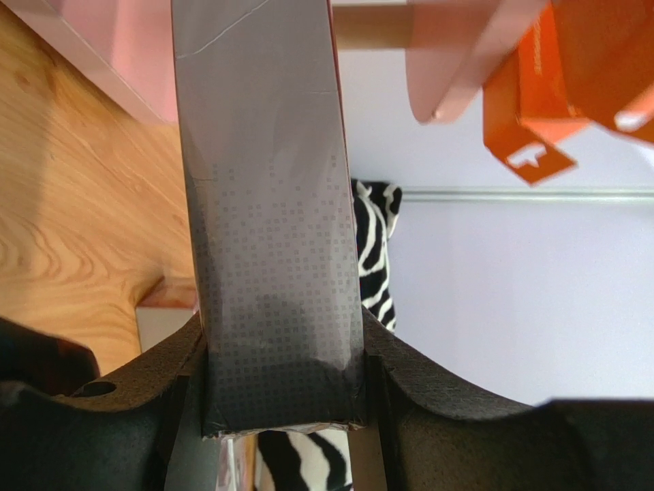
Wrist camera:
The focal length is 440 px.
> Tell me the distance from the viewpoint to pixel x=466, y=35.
0.18 m.
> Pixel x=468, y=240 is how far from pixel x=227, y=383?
1.03 m.
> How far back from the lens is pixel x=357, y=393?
0.10 m.
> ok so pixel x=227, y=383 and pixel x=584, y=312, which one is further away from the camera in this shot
Pixel x=584, y=312.
